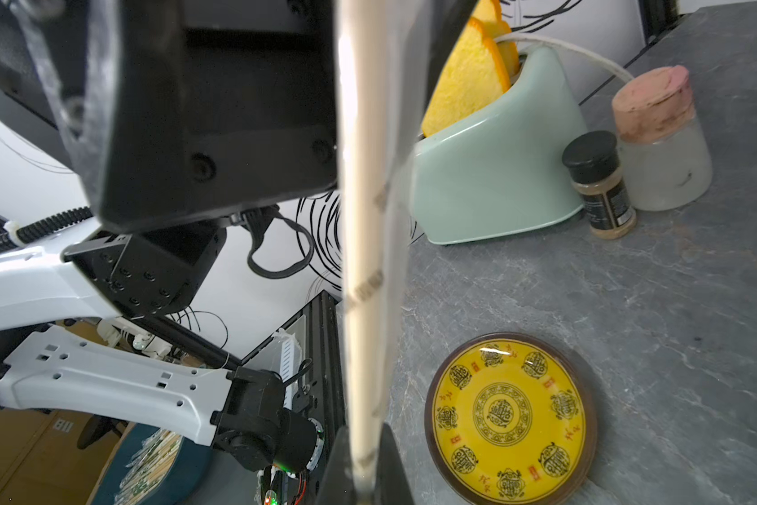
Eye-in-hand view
Input: How long is the spice jar at (591, 160) from one end to the other?
[A] 108 mm
[B] 60 mm
[C] 33 mm
[D] 19 mm
Output: A
